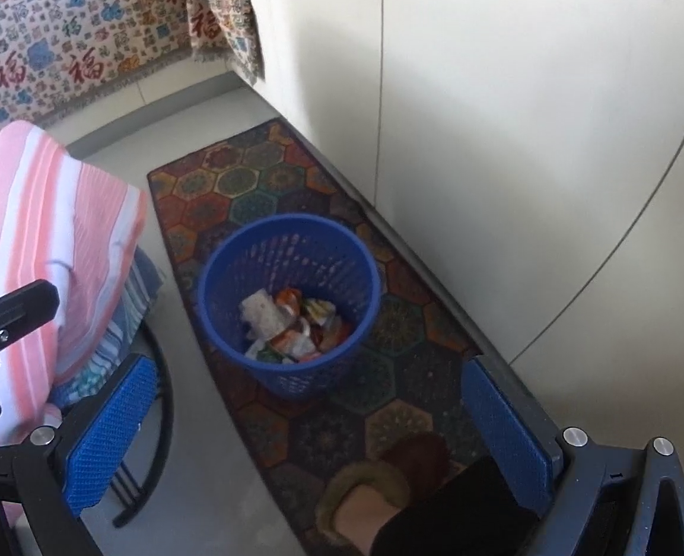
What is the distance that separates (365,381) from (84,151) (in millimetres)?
1224

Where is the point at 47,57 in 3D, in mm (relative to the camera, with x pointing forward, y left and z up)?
(668, 880, 662)

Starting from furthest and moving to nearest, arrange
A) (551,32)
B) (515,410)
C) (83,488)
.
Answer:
1. (551,32)
2. (515,410)
3. (83,488)

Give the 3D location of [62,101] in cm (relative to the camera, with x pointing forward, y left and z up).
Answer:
(81.4, 89.9, 56.5)

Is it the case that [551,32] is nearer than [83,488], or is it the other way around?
[83,488]

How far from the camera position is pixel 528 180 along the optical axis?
0.35 meters

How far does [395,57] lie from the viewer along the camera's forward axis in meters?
0.42

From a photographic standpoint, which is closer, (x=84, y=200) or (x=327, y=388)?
(x=84, y=200)

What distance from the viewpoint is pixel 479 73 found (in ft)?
1.07

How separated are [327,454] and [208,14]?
1.22m

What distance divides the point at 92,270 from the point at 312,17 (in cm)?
55.4

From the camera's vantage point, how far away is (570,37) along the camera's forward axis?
214mm

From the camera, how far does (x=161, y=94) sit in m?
1.04

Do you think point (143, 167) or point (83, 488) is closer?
point (83, 488)

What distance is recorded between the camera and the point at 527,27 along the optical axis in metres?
0.24

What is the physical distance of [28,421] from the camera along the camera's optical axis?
215 millimetres

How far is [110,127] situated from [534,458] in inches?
55.24

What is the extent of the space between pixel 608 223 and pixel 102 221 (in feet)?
1.91

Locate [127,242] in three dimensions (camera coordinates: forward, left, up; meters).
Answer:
(0.434, 0.294, 0.045)

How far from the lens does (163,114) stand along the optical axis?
3.645 feet

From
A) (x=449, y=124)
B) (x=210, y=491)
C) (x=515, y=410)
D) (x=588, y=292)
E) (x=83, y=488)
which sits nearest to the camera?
(x=83, y=488)

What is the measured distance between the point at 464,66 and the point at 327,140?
477 mm

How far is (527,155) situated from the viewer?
0.34 meters
